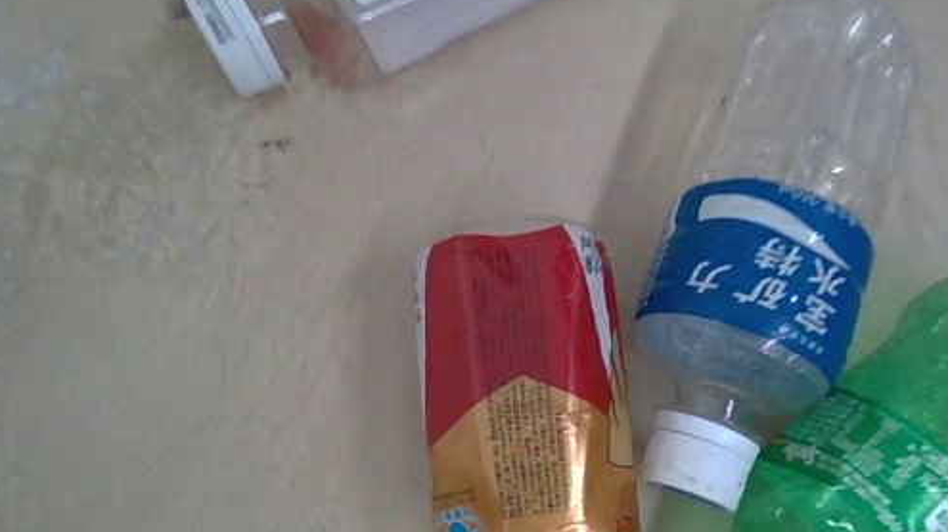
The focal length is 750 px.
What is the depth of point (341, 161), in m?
0.27
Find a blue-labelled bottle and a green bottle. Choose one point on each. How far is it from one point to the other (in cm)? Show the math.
Blue-labelled bottle: at (763, 261), depth ≈ 20.1 cm
Green bottle: at (899, 477), depth ≈ 19.1 cm
Gap across the image ≈ 6.5 cm
Depth gap = 20.1 − 19.1 = 1.0 cm
Total distance = √(gap across the image² + depth gap²) = √(6.5² + 1.0²) = 6.6 cm
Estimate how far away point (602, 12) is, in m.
0.29
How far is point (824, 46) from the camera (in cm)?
22.9
